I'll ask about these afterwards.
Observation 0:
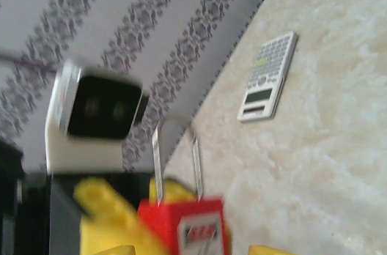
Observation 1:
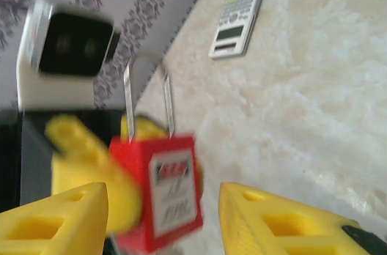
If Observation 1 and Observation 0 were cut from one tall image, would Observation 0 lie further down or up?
Up

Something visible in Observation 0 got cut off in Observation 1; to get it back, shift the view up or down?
Up

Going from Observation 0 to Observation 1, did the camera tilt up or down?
Down

